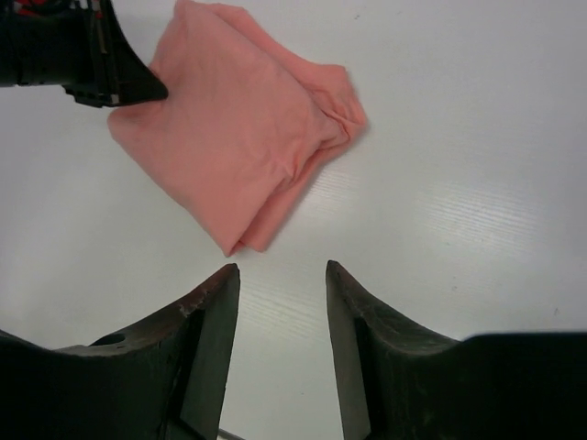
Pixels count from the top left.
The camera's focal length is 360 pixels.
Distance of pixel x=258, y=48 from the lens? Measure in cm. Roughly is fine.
Estimated at 39 centimeters.
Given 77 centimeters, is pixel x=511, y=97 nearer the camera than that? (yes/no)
yes
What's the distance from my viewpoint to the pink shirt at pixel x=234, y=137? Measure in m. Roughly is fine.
The pink shirt at pixel x=234, y=137 sits about 0.39 meters away.
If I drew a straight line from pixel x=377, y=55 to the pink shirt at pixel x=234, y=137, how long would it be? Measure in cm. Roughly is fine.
About 18 centimeters, straight-line.
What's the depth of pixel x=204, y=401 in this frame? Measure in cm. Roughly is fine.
Maybe 9 centimeters.
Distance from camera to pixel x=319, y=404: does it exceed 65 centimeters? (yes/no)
no
